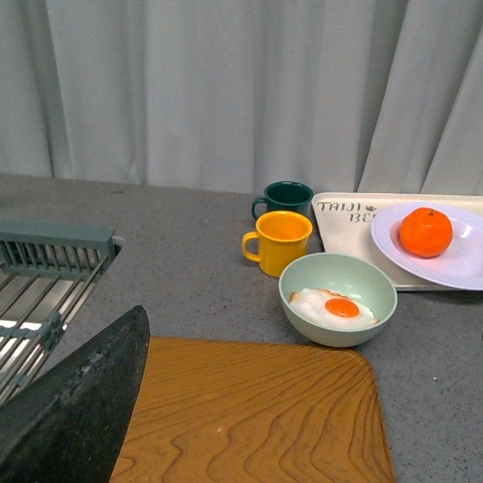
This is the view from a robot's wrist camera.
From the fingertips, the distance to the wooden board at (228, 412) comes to 12.0 in.
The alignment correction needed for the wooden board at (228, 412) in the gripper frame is 2.1 in to the left and 9.9 in down.
